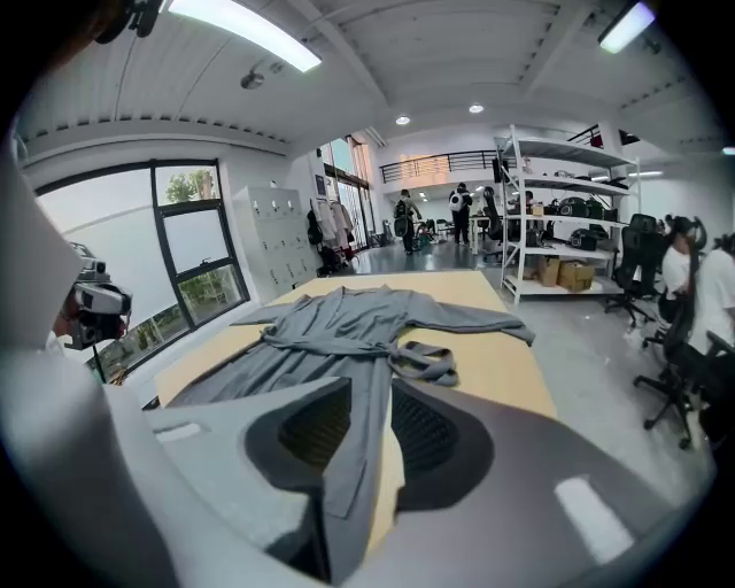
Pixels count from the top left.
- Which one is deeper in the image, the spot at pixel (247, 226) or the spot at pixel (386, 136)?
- the spot at pixel (386, 136)
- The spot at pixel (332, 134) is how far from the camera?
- around 219 centimeters
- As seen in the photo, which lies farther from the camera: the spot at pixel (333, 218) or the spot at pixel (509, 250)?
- the spot at pixel (333, 218)
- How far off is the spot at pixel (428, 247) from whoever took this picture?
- around 456 centimeters
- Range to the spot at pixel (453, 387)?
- around 25 centimeters
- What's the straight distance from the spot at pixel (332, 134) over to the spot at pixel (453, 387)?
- around 345 centimeters
